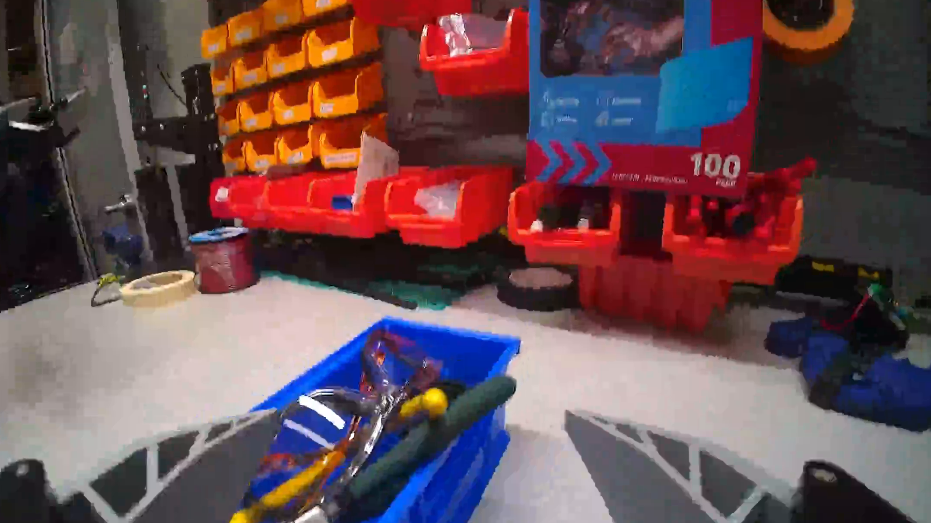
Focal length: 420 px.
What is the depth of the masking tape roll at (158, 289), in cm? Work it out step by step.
True span ≈ 10.7 cm
Opposite edges: (121, 296), (194, 283)
Span in the image = √((194 - 121)² + (296 - 283)²) = 74 px
Depth = focal length · true span / span in the image = 420 · 10.7 / 74 = 60.7 cm
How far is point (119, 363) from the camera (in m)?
0.43
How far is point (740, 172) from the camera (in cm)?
28.9
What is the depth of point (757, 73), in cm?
25.5
